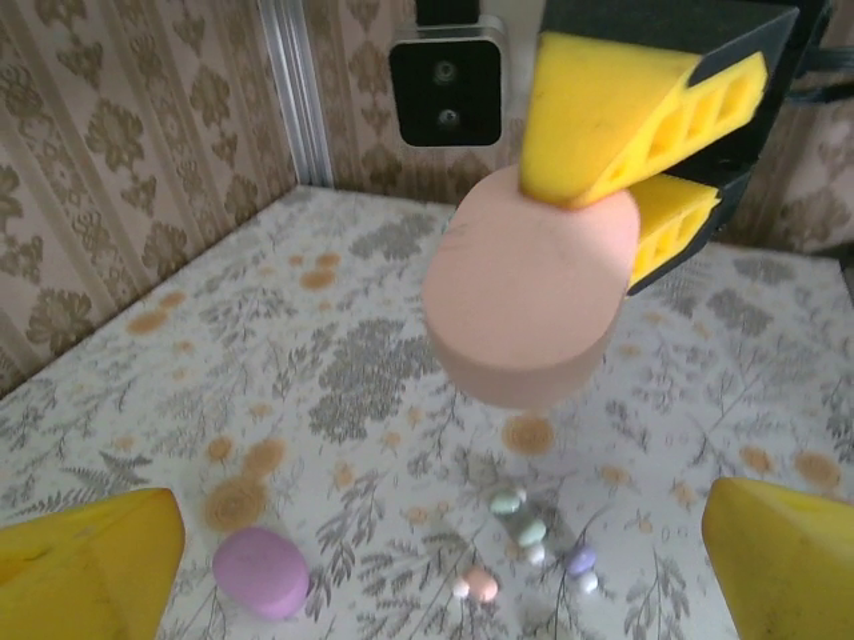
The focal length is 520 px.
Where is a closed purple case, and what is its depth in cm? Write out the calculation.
Location: (260, 572)
Edges: (219, 546), (305, 596)
Span in pixels = sqrt((305 - 219)^2 + (596 - 546)^2) = 99 px
Real span: about 6.1 cm
Distance = focal length * real span / span in pixels = 520 * 6.1 / 99 = 32.0 cm
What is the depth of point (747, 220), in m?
0.62
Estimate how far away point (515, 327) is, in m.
0.10
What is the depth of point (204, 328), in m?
0.53
